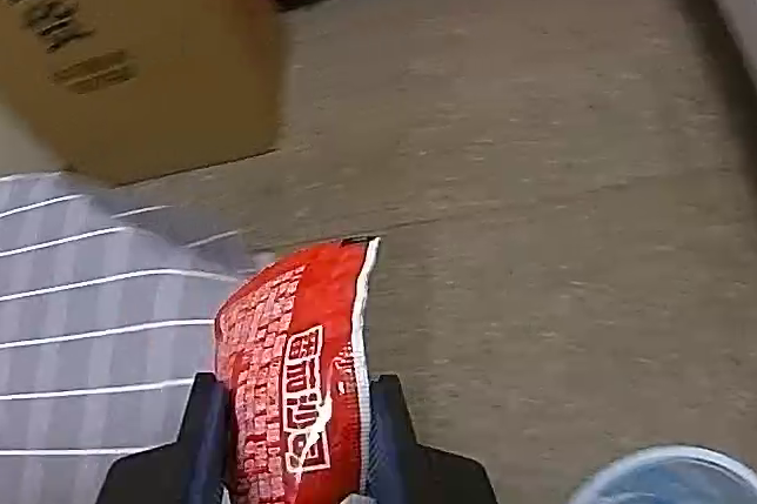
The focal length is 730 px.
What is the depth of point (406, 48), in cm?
139.6
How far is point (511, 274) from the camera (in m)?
1.070
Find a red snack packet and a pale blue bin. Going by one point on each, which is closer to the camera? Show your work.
Red snack packet: pixel (290, 331), depth ≈ 11.8 cm
Pale blue bin: pixel (702, 485), depth ≈ 65.7 cm
Compare the depths: 11.8 < 65.7
Closer: red snack packet
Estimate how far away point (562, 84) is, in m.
1.216
